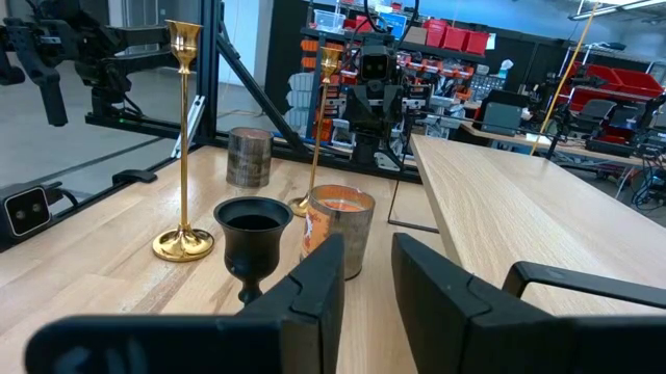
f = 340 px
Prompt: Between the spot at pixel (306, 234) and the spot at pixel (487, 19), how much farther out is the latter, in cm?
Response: approx. 367.0 centimeters

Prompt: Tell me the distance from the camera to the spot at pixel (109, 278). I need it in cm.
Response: approx. 33.9 centimeters

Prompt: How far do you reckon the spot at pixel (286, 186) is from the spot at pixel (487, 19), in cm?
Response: approx. 447.2 centimeters

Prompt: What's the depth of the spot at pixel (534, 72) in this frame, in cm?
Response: approx. 412.7 centimeters

